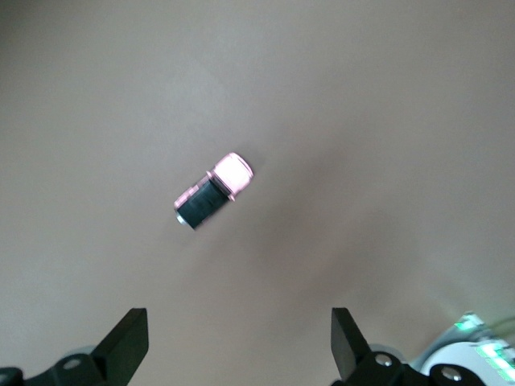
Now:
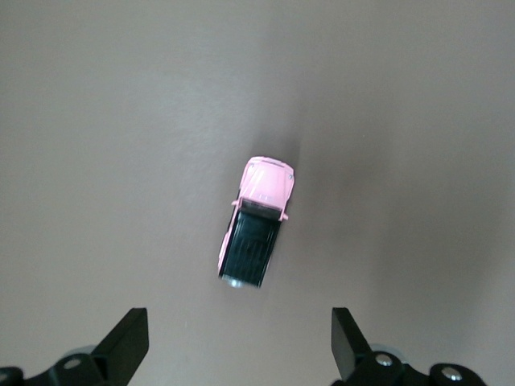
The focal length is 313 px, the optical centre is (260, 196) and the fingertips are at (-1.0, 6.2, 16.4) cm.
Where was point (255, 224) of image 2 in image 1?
[213, 191]
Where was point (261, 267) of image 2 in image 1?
[201, 218]
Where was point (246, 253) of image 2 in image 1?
[198, 205]
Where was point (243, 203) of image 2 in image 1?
[213, 176]
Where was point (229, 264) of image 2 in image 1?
[184, 207]
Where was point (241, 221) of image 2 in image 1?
[206, 186]
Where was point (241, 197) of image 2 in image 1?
[213, 171]
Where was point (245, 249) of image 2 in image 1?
[198, 202]
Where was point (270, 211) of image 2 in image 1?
[226, 190]
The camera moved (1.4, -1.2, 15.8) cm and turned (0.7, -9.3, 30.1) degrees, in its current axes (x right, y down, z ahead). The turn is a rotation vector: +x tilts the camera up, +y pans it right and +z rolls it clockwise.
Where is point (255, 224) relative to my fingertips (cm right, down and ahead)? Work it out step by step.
Match in image 1: (213, 191)
Lens distortion: small, but the point shifts too little to triangulate reliably
Estimated depth ≈ 29.4 cm
Right of the camera = (x - centre x) × depth / focal length = (255 - 260) × 29.4 / 313 = -0.5 cm
Down from the camera = (y - centre y) × depth / focal length = (224 - 196) × 29.4 / 313 = 2.6 cm
Offset = (right, down, depth) - fingertips = (-0.5, 2.6, 29.4) - (-1.0, 6.2, 16.4) = (0.5, -3.6, 13.0) cm
Would the fingertips close on that exact spot? no
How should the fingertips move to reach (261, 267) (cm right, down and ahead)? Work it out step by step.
Match in image 1: (201, 218)
Lens distortion: small
Without the rotation = (201, 218) rotated by (-0.7, 9.3, -30.1) degrees = (270, 235)
Disparity in y = 235 - 267 = -32 px
Pixels from centre = 235 - 196 = 39 px
Depth = (focal length × move down - pixels from centre × move ahead) / disparity = (313 × (-1.2) - 39 × 15.8) / (-32) = (-375.6 - 616.2) / (-32) = -991.8 / (-32) = 31.0 cm
Right of the camera = (x - centre x) × depth / focal length = (261 - 260) × 31.0 / 313 = 0.1 cm
Down from the camera = (y - centre y) × depth / focal length = (267 - 196) × 31.0 / 313 = 7.0 cm
Offset = (right, down, depth) - fingertips = (0.1, 7.0, 31.0) - (-1.0, 6.2, 16.4) = (1.1, 0.8, 14.6) cm
Would the fingertips close on that exact spot? no
